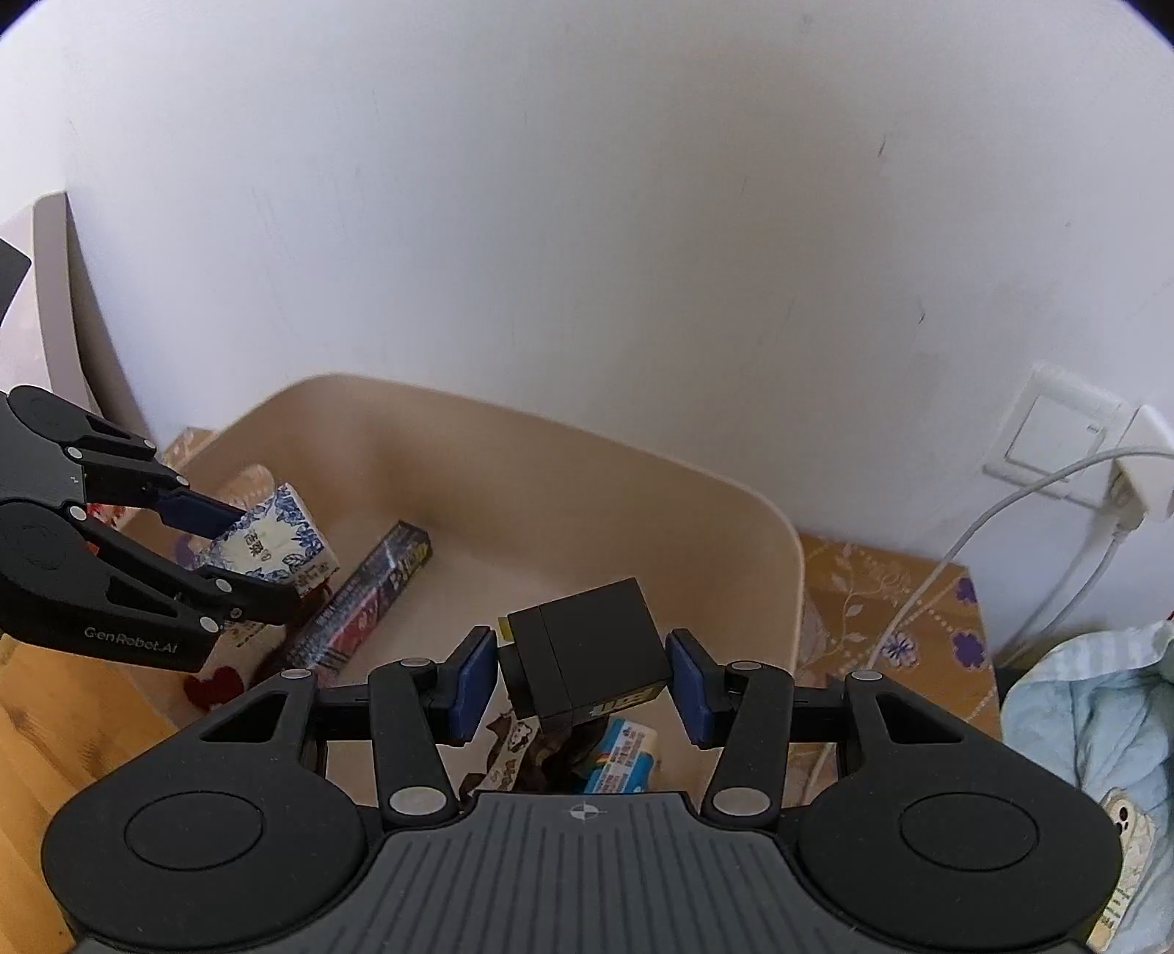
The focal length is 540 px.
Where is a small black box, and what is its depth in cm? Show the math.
Pixel: (585, 657)
Edge pixels: (506, 682), (658, 635)
Span in the image = sqrt((658 - 506)^2 + (682 - 635)^2) = 159 px
Real span ≈ 3.5 cm
Distance = focal length * real span / span in the image = 540 * 3.5 / 159 = 11.9 cm
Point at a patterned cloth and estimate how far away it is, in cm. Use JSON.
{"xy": [858, 588], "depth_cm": 34.3}
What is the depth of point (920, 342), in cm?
26.8
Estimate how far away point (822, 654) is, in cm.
30.3
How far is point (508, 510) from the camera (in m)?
0.304
